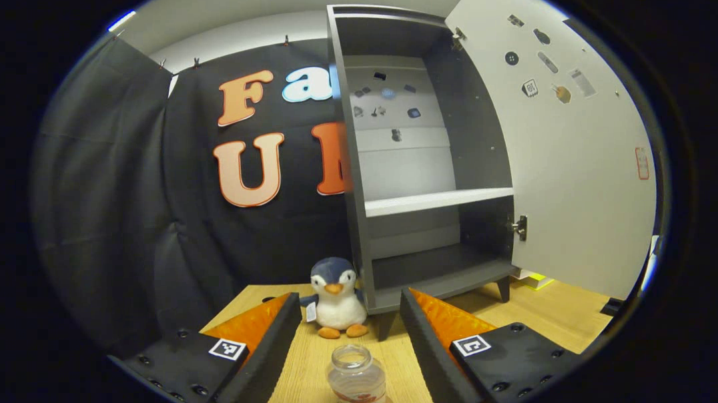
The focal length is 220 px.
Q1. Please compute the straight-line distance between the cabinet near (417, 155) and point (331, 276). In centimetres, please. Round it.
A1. 48cm

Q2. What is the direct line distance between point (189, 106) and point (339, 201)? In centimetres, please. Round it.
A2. 92cm

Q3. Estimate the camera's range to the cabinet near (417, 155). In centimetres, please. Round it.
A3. 64cm

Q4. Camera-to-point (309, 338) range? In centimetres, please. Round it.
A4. 41cm

